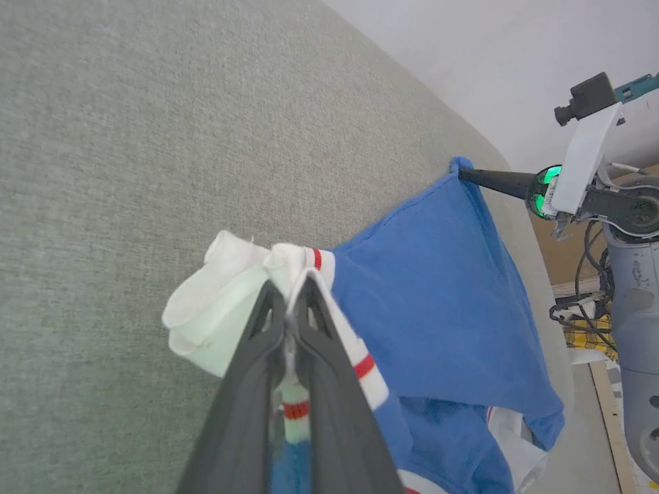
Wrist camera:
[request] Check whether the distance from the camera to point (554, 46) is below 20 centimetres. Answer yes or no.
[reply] no
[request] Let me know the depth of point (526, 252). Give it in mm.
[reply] 499 millimetres
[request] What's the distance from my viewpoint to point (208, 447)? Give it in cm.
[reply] 5.5 centimetres
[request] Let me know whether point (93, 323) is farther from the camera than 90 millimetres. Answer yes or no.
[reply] yes
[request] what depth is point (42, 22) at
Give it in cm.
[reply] 12.5 centimetres
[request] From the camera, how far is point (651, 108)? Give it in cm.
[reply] 76.5 centimetres
